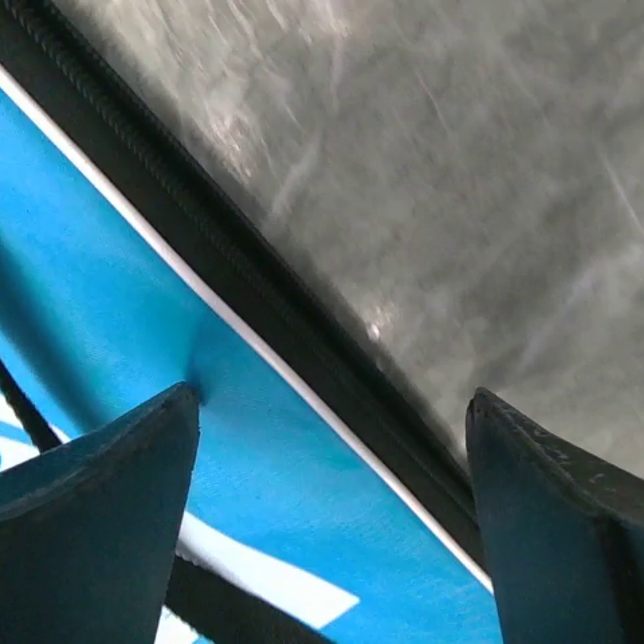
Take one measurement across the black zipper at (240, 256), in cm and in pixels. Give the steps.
True size ≈ 1.7 cm
Opposite edges: (210, 285), (262, 237)
Size in the image = √((262 − 210)² + (285 − 237)²) = 71 px
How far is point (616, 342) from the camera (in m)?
0.141
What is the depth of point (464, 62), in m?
0.111
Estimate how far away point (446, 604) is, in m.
0.190
